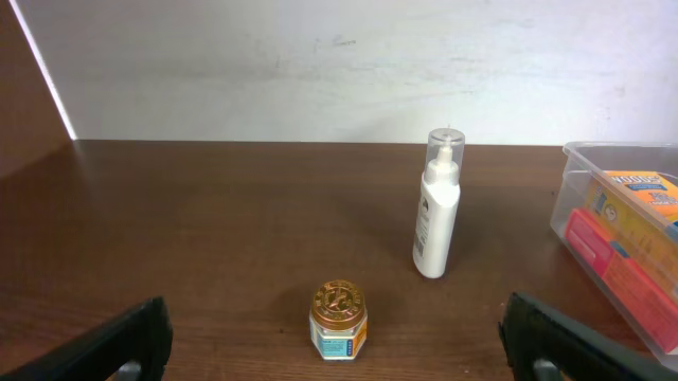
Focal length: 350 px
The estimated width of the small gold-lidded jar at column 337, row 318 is 1.6 inches.
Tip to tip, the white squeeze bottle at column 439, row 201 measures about 5.7 inches.
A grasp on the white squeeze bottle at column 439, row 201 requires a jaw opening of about 1.3 inches.
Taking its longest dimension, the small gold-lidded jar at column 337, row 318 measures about 2.3 inches.
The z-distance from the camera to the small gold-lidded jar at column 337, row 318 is 9.7 inches.
